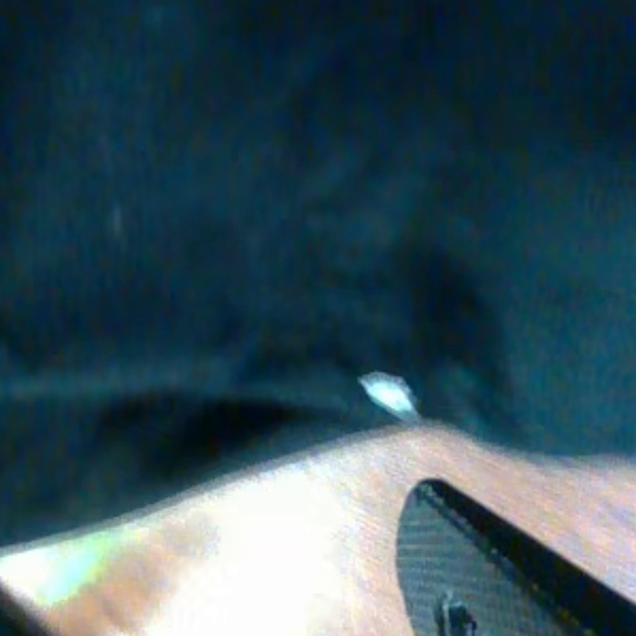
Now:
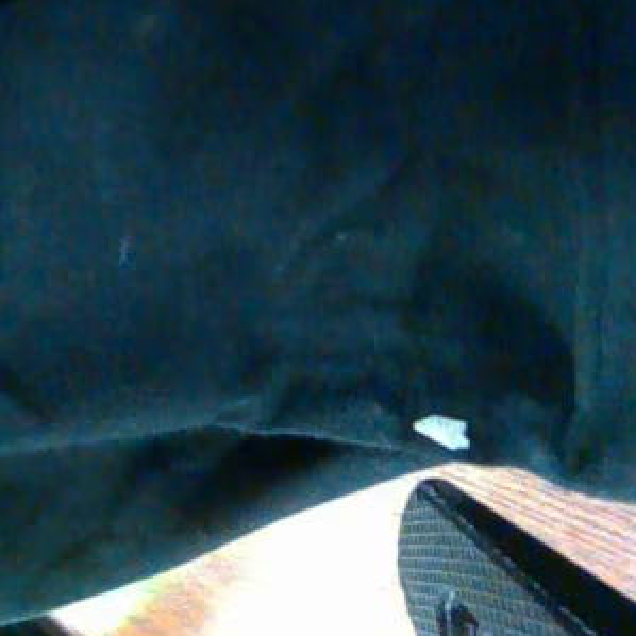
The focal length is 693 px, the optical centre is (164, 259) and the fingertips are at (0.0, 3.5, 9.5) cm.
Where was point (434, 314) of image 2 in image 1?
[389, 291]
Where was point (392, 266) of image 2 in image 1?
[355, 247]
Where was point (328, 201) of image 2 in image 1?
[304, 186]
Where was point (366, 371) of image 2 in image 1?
[327, 339]
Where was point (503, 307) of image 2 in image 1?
[447, 287]
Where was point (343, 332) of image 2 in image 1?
[308, 304]
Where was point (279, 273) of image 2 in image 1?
[256, 247]
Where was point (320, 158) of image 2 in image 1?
[299, 147]
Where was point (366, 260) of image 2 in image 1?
[333, 241]
